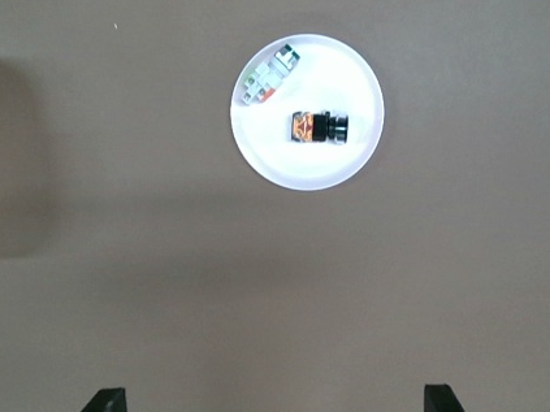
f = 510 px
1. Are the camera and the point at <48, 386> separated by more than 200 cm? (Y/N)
N
